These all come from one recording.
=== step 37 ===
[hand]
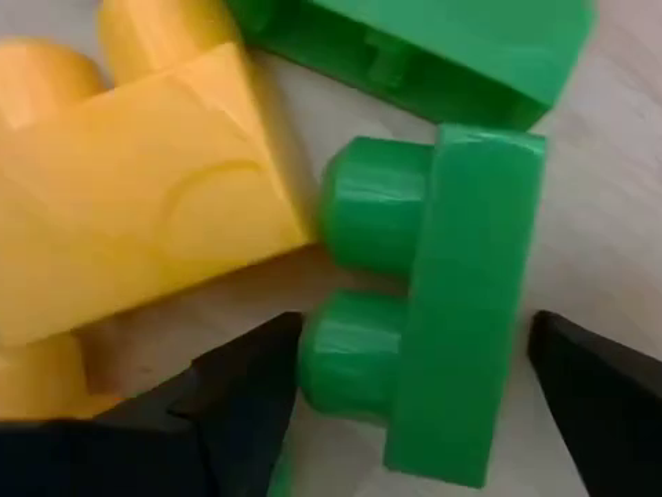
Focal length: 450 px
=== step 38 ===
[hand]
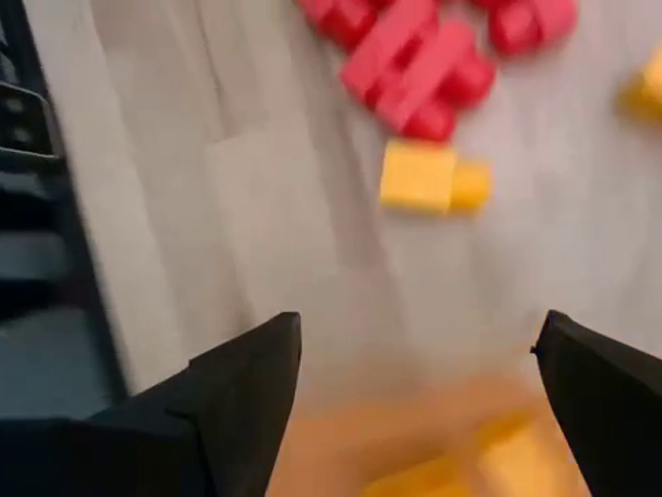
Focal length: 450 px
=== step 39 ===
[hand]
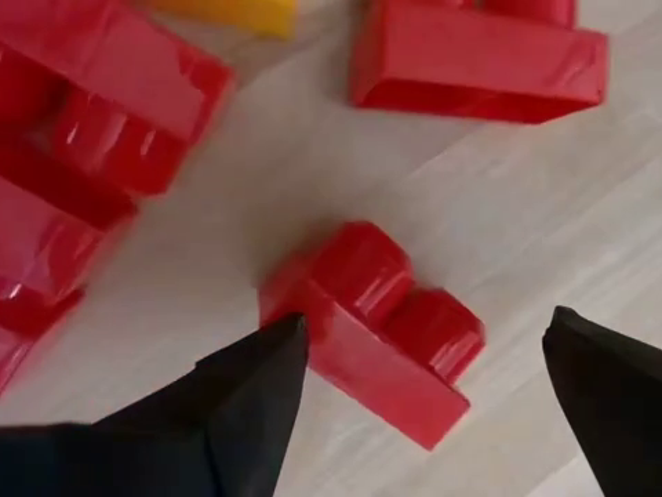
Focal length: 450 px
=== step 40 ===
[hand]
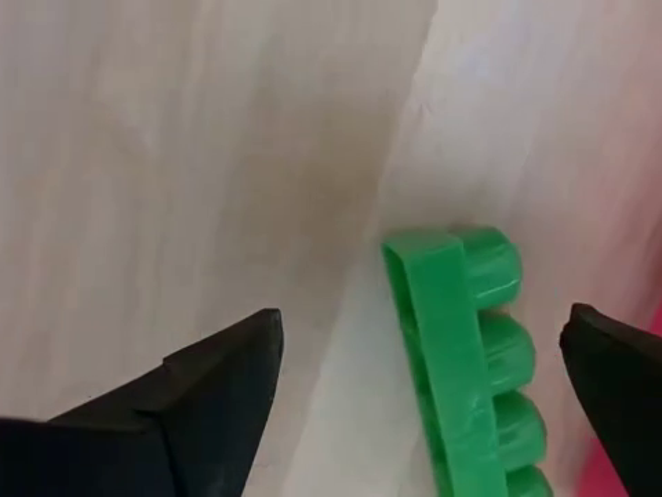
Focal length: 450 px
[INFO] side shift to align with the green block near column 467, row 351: 16 mm right.
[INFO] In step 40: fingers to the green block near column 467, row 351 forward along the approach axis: 17 mm.
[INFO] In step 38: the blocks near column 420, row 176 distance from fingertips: 147 mm.
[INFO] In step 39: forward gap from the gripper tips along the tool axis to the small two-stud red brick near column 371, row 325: 10 mm.
